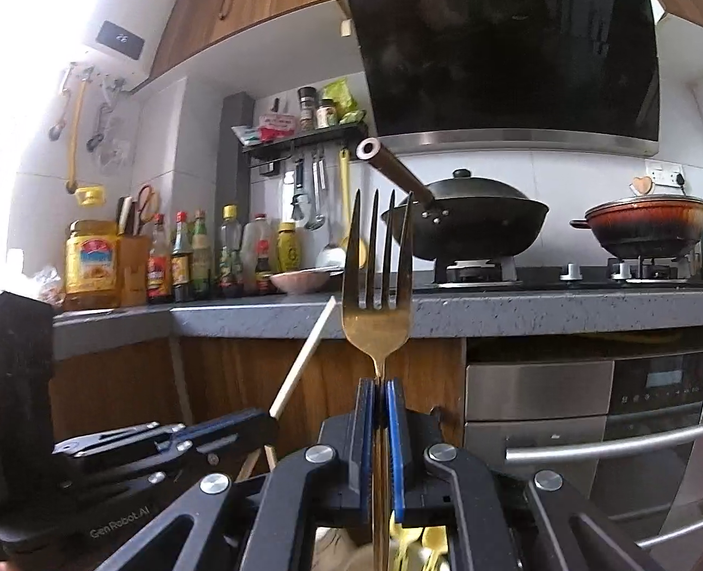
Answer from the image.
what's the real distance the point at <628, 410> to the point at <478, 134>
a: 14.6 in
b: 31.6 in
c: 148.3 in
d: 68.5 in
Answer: b: 31.6 in
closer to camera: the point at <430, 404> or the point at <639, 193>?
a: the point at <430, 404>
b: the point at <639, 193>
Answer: a: the point at <430, 404>
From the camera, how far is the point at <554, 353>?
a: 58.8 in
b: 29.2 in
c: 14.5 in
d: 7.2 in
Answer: c: 14.5 in
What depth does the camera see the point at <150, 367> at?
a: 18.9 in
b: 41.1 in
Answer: a: 18.9 in
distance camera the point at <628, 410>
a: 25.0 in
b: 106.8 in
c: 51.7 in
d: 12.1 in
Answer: d: 12.1 in
